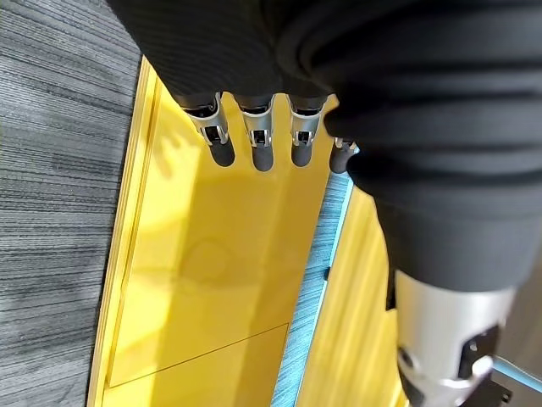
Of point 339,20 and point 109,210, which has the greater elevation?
Point 339,20.
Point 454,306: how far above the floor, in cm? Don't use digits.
Fifty-eight centimetres.
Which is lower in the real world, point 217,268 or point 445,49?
Point 217,268.
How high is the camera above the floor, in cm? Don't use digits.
Fifty-nine centimetres.
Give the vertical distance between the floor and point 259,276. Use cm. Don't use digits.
Twenty-two centimetres.
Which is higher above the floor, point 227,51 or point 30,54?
Point 227,51.
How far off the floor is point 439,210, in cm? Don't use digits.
Fifty-eight centimetres.
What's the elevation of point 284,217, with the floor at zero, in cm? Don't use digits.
Twenty-two centimetres.
